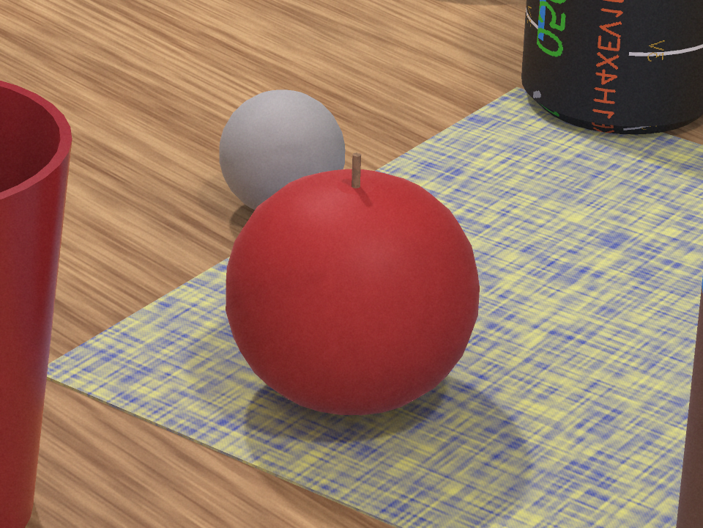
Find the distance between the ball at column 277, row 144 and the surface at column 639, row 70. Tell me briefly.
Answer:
About 15.1 cm, straight-line.
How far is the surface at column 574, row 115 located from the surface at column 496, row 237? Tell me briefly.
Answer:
Somewhere around 9.0 cm.
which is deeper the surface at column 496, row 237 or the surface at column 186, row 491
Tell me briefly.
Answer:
Looks like the surface at column 496, row 237.
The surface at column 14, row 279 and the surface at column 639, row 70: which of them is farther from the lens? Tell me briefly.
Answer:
The surface at column 639, row 70 is more distant.
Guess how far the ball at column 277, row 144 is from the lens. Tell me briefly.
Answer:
The depth is 85.8 cm.
